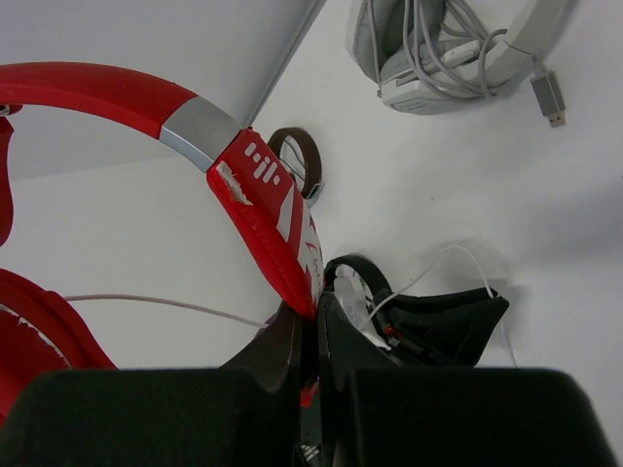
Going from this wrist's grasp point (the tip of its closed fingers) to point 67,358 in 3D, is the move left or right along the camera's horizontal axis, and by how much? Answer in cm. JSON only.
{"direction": "left", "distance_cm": 10.0}

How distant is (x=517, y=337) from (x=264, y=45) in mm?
635

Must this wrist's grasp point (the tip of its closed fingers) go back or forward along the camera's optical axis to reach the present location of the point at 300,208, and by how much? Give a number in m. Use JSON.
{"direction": "back", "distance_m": 0.035}

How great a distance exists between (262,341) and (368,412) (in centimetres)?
6.1

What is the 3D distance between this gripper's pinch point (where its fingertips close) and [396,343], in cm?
24.2

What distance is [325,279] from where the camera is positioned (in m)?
0.690

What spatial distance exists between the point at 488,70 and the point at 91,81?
307 mm

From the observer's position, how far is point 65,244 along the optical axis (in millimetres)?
912

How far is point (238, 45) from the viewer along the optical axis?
685mm

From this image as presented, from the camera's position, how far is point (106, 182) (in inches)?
38.78

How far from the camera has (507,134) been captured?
1.245ft

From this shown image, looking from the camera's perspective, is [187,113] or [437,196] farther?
[437,196]

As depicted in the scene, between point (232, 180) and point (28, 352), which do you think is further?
point (28, 352)

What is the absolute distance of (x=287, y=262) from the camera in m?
0.102

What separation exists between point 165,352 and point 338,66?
78.6 cm

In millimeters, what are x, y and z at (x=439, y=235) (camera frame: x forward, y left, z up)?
(492, -156, 3)

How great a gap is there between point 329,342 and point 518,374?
0.191 ft

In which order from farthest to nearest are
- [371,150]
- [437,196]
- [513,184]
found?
[371,150] → [437,196] → [513,184]

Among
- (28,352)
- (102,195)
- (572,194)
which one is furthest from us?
(102,195)

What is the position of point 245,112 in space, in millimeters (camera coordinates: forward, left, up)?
(932, 177, 307)

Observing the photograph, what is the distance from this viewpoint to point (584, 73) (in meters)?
0.309

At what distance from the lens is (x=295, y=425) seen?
0.170 ft

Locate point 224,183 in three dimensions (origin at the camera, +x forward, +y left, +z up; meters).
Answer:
(0.092, 0.023, 0.013)

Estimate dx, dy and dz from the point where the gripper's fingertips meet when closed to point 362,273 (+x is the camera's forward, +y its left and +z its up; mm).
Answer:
(461, -73, -35)

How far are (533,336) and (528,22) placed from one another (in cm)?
30.6

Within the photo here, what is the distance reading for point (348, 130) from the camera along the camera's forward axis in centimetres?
59.6
